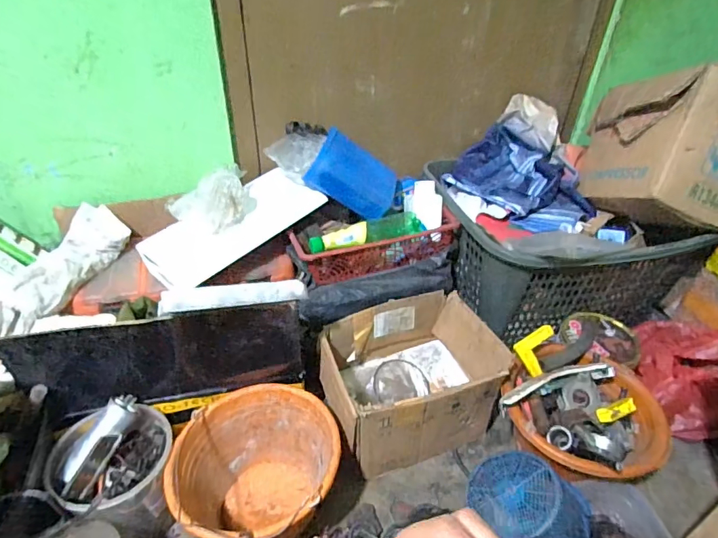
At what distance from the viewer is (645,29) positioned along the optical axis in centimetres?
106.3

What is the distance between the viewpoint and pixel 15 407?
0.688 metres

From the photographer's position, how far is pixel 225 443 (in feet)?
2.642

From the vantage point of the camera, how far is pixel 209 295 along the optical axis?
0.644 meters

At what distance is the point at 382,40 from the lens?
91.5 cm

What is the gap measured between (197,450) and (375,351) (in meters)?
0.376

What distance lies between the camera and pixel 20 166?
2.742 feet

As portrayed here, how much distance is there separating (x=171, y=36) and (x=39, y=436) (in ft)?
2.204

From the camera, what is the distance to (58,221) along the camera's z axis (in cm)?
89.6

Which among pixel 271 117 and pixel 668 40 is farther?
pixel 668 40

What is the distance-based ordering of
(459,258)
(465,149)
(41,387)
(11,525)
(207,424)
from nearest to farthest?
(11,525)
(41,387)
(207,424)
(459,258)
(465,149)

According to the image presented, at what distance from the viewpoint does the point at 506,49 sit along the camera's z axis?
3.345ft

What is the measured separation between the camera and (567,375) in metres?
0.803

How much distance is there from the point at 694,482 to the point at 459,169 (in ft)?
2.519

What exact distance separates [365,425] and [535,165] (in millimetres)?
684

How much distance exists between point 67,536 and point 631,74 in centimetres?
145.9

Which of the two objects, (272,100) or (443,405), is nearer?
(443,405)

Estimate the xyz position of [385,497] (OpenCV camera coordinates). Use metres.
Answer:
(0.046, 0.399, 0.806)

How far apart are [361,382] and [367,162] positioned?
0.431 meters

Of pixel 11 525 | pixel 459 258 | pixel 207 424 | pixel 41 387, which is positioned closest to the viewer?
pixel 11 525

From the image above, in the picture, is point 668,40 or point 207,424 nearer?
point 207,424

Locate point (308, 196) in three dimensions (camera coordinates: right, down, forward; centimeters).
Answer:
(-10.3, -14.7, 93.1)

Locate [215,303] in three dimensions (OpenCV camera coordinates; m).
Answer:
(-0.202, 0.049, 0.648)
